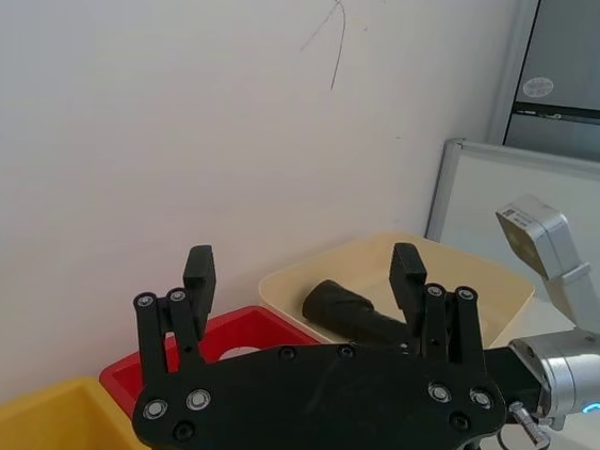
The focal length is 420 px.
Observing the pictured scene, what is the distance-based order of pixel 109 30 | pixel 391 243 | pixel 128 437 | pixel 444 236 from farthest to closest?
pixel 444 236 > pixel 391 243 > pixel 109 30 > pixel 128 437

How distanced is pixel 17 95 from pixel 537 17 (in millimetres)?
1116

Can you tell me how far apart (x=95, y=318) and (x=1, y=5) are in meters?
0.272

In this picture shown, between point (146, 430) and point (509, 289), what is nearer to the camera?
point (146, 430)

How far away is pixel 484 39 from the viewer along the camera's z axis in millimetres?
919

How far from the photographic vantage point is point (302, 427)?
0.310ft

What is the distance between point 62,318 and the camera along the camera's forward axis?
0.386 metres

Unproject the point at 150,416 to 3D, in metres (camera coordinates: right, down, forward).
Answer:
(-0.035, 0.045, 0.098)

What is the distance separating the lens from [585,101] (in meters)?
0.969

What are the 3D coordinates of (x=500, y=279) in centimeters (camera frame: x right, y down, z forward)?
(30.0, 8.2, 62.6)

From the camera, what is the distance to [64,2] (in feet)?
1.032

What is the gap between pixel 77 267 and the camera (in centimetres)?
38.2

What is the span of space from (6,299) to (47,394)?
0.292 feet

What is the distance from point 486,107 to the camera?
3.447 feet

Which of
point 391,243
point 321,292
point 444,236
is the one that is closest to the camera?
point 321,292

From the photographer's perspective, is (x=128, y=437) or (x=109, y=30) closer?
(x=128, y=437)

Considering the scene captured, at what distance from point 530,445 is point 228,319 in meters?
0.325

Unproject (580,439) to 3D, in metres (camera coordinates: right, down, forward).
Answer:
(0.286, 0.219, 0.424)

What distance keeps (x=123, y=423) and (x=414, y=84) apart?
0.678 meters

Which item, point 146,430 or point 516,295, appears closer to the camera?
point 146,430

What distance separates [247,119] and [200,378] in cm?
41.0

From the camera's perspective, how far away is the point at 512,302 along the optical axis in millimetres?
613

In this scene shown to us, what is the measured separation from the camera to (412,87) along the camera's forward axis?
74.4cm
